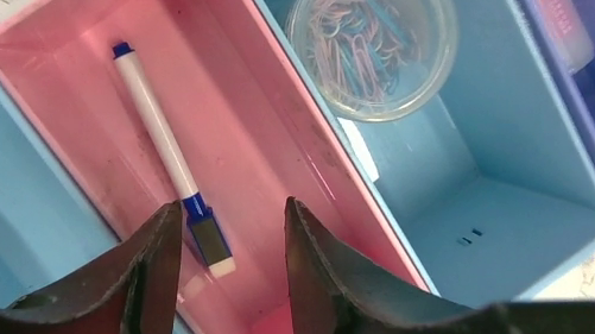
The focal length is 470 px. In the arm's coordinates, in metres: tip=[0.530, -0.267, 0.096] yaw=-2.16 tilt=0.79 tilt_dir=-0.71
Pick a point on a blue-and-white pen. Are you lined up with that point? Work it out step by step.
Blue-and-white pen: pixel (202, 224)
Where the gripper would land, going straight down: (216, 180)
Error right in the image: about -0.007 m
Error up in the image: about -0.018 m
Image right, in the arm's axes = (cos(yaw), sin(yaw)) = (cos(-2.16), sin(-2.16)) = (-0.556, -0.831)
Image up, in the arm's axes = (-sin(yaw), cos(yaw)) = (0.831, -0.556)
Move = error right * image right + error up * image up = -0.007 * (-0.556, -0.831) + (-0.018) * (0.831, -0.556) = (-0.011, 0.016) m
Target = tip + move = (0.530, -0.267) + (-0.011, 0.016) = (0.519, -0.251) m
Distance to move = sqrt((-0.011)^2 + 0.016^2) = 0.019 m
Lined up (within 0.02 m)? 0.019 < 0.02, so yes
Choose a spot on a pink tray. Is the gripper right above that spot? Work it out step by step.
Pink tray: pixel (258, 143)
Where the gripper would land, going straight down: (216, 180)
Error right in the image: about 0.019 m
Error up in the image: about 0.016 m
Image right, in the arm's axes = (cos(yaw), sin(yaw)) = (cos(-2.16), sin(-2.16)) = (-0.556, -0.831)
Image up, in the arm's axes = (-sin(yaw), cos(yaw)) = (0.831, -0.556)
Move = error right * image right + error up * image up = 0.019 * (-0.556, -0.831) + 0.016 * (0.831, -0.556) = (0.003, -0.025) m
Target = tip + move = (0.530, -0.267) + (0.003, -0.025) = (0.533, -0.292) m
Distance to move = sqrt(0.003^2 + (-0.025)^2) = 0.025 m
Lined up (within 0.02 m)? 0.025 >= 0.02, so no
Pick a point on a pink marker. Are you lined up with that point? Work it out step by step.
Pink marker: pixel (561, 26)
Where the gripper would land, going straight down: (216, 180)
Error right in the image: about 0.159 m
Error up in the image: about 0.069 m
Image right, in the arm's axes = (cos(yaw), sin(yaw)) = (cos(-2.16), sin(-2.16)) = (-0.556, -0.831)
Image up, in the arm's axes = (-sin(yaw), cos(yaw)) = (0.831, -0.556)
Move = error right * image right + error up * image up = 0.159 * (-0.556, -0.831) + 0.069 * (0.831, -0.556) = (-0.031, -0.170) m
Target = tip + move = (0.530, -0.267) + (-0.031, -0.170) = (0.499, -0.437) m
Distance to move = sqrt((-0.031)^2 + (-0.170)^2) = 0.173 m
Lined up (within 0.02 m)? 0.173 >= 0.02, so no
